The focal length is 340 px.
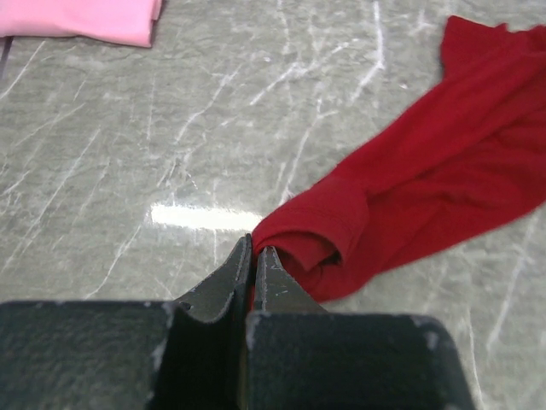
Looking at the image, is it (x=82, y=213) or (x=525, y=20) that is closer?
(x=82, y=213)

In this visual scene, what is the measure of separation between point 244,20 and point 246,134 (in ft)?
0.53

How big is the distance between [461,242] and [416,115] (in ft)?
0.50

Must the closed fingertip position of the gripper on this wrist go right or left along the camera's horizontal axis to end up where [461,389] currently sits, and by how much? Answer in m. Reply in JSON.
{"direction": "right", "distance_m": 0.023}

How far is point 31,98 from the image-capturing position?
0.41 metres

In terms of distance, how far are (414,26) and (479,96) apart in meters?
0.15

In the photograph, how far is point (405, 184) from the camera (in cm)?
36.2

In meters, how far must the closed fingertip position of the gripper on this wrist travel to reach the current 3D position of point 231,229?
0.24

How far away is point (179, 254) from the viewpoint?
37.4 cm

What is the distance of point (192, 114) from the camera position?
40.7 centimetres

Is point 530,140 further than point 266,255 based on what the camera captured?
Yes

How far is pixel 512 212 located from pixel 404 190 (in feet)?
0.42

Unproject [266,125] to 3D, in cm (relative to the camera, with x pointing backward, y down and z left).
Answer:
(-40.7, -9.9, 0.6)

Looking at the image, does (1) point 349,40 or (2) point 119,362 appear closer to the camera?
(2) point 119,362

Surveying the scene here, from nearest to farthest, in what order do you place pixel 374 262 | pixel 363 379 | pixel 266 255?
pixel 363 379
pixel 266 255
pixel 374 262

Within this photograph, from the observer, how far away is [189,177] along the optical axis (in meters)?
0.39

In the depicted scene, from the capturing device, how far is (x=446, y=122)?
1.182ft

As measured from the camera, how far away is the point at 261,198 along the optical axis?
1.278 ft

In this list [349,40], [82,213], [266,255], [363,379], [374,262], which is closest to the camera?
[363,379]

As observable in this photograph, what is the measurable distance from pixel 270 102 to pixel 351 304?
25.7 centimetres

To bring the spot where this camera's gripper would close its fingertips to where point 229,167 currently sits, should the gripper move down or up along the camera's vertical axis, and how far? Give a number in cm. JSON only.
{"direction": "up", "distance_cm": 6.4}

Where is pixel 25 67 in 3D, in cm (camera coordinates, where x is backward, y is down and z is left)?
(-41.2, -17.4, 30.8)

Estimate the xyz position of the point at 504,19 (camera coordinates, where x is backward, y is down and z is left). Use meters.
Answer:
(-0.448, -0.255, -0.316)

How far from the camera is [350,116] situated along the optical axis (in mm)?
413

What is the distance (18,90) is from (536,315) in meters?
0.67

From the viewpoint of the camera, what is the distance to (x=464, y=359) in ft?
1.19

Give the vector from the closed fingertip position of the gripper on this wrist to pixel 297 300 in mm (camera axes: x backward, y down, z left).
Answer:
(68, 5, -12)
